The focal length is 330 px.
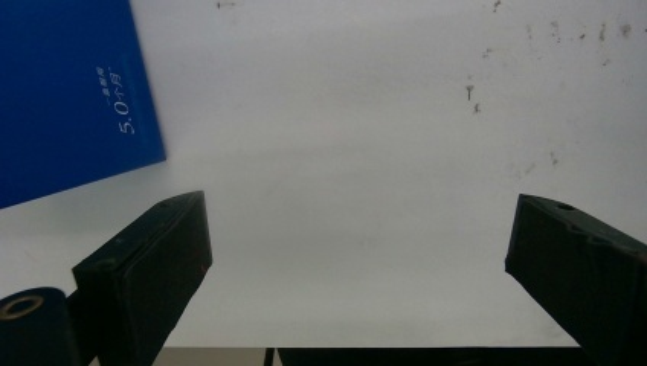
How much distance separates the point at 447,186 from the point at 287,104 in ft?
0.340

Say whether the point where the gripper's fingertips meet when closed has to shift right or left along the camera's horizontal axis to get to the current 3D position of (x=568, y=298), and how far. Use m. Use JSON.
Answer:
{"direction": "right", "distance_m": 0.045}

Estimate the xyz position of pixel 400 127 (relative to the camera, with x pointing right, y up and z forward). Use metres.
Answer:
(0.043, 0.032, 0.186)

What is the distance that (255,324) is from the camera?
0.757ft

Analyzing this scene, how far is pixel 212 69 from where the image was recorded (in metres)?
0.190

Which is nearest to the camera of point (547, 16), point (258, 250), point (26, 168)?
point (26, 168)

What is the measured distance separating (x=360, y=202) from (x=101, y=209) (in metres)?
0.175

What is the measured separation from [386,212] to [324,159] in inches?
1.94

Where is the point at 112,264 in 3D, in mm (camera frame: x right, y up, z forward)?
(-37, -14, 58)

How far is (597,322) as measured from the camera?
2.59 inches

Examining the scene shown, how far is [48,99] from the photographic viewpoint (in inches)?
5.16

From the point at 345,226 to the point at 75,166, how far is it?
140mm

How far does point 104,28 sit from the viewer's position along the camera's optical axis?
0.164m

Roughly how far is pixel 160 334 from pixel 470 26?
0.186 meters

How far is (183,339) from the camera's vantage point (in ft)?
0.794

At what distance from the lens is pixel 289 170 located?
200 millimetres

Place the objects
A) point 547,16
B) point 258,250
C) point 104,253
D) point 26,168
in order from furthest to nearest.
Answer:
1. point 258,250
2. point 547,16
3. point 26,168
4. point 104,253

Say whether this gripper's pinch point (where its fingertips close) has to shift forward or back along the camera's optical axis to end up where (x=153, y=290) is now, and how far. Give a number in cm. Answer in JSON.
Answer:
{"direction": "back", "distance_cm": 4.8}

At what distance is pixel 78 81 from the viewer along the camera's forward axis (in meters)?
0.145

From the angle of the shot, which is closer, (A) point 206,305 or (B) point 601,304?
(B) point 601,304

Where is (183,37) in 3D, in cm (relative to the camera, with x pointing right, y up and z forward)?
(-8.0, 8.3, 18.8)

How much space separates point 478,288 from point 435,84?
5.00 inches

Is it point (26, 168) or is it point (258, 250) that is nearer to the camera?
point (26, 168)

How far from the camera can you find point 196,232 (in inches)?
3.35

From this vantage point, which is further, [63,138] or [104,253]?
[63,138]

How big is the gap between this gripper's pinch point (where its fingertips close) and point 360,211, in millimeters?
89

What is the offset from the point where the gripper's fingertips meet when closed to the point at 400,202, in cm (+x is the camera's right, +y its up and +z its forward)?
(3.6, -0.4, 8.3)
